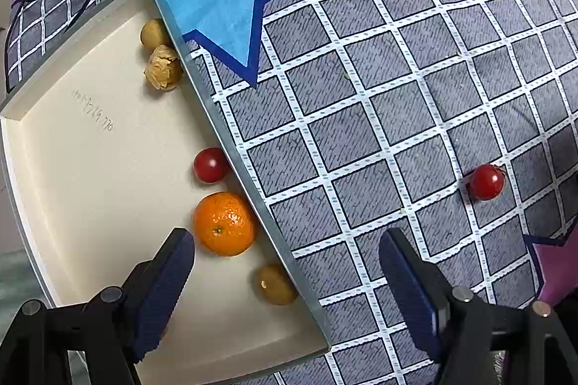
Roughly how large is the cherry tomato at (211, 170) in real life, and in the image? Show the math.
Physical size ≈ 2.1 cm
Endpoints: (202, 151), (218, 183)
Apparent size = √((218 − 202)² + (183 − 151)²) = 36 px
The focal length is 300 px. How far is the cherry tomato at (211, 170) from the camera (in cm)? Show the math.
Depth = focal length × physical size / apparent size = 300 × 2.1 / 36 = 17.5 cm
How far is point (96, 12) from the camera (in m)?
0.176
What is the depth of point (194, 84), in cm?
16.4
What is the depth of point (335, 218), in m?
0.178
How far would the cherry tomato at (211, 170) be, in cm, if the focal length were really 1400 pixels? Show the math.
Depth = focal length × physical size / apparent size = 1400 × 2.1 / 36 = 81.7 cm
